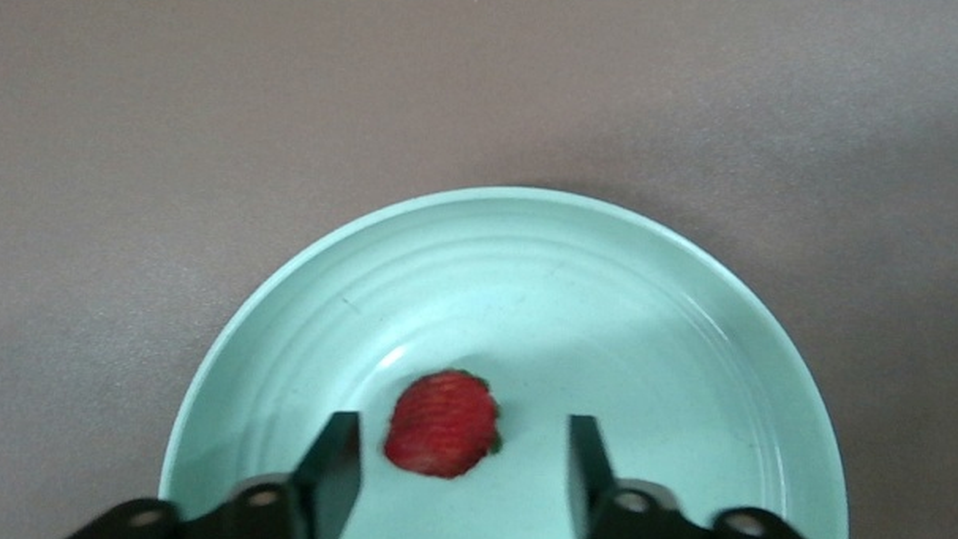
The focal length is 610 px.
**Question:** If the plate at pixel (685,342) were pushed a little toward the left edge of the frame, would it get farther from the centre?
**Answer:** no

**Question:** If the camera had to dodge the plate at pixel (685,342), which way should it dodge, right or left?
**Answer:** left

